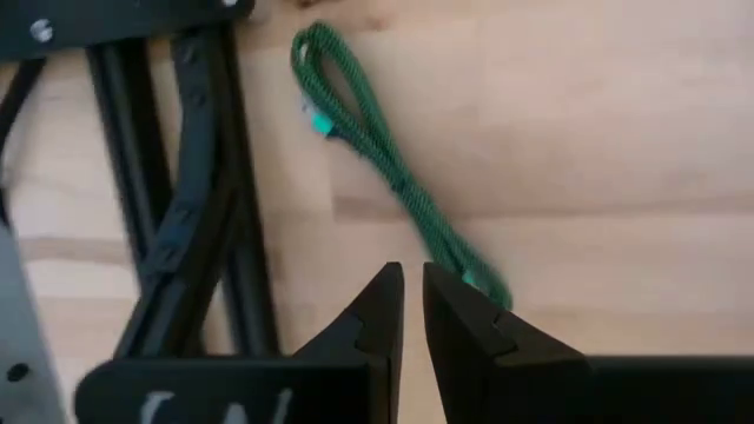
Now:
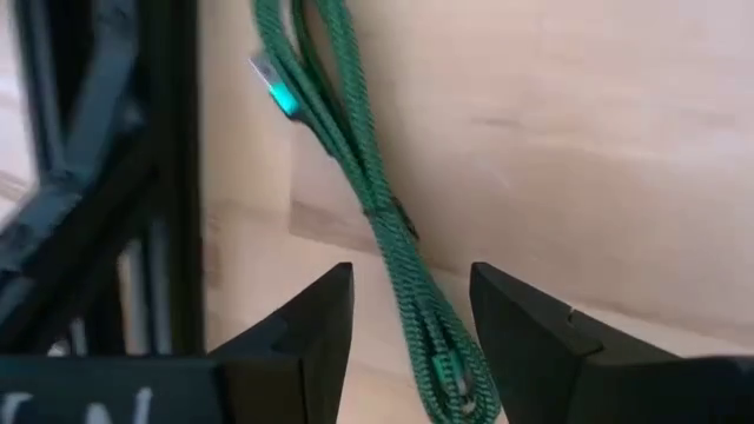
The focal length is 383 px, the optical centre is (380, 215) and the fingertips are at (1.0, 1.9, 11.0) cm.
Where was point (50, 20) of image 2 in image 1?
[133, 105]
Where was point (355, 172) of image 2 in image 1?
[383, 161]
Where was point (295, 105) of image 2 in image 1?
[331, 126]
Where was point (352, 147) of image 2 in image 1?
[379, 145]
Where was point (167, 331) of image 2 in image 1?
[253, 324]
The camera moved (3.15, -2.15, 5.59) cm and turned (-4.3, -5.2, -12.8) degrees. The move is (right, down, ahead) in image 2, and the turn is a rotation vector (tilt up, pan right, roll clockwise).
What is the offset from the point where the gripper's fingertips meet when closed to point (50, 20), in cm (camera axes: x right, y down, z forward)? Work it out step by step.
In image 1: (133, 105)
Lens distortion: small
With the camera's turn undone = (133, 105) rotated by (4.3, 5.2, 12.8) degrees = (205, 32)
Shift in x = 205 − 50 = 155 px
Pixels from centre = 205 − 380 = -175 px
Depth = (focal length × move right − pixels from centre × move ahead) ÷ shift = (383 × 3.15 − (-175) × 5.59) ÷ 155 = (1206.45 − (-978.25)) ÷ 155 = 2184.7 ÷ 155 = 14.1 cm
Right of the camera ≈ -12.3 cm
Down from the camera ≈ -7.3 cm
From the fingertips = (right, down, depth) − fingertips = (-12.3, -7.3, 14.1) − (1.0, 1.9, 11.0) = (-13.3, -9.2, 3.1) cm
Would closing now pinch that exact spot? no
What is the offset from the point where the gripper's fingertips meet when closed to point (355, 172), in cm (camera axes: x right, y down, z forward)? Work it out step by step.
In image 1: (383, 161)
Lens distortion: small
With the camera's turn undone = (383, 161) rotated by (4.3, 5.2, 12.8) degrees = (433, 137)
Shift in x = 433 − 355 = 78 px
Pixels from centre = 433 − 380 = 53 px
Depth = (focal length × move right − pixels from centre × move ahead) ÷ shift = (383 × 3.15 − 53 × 5.59) ÷ 78 = (1206.45 − 296.27) ÷ 78 = 910.18 ÷ 78 = 11.7 cm
Right of the camera = (x − centre x) × depth ÷ focal length = (355 − 380) × 11.7 ÷ 383 = -0.8 cm
Down from the camera = (y − centre y) × depth ÷ focal length = (172 − 215) × 11.7 ÷ 383 = -1.3 cm
From the fingertips = (right, down, depth) − fingertips = (-0.8, -1.3, 11.7) − (1.0, 1.9, 11.0) = (-1.8, -3.2, 0.7) cm
Would closing now pinch that exact spot? no
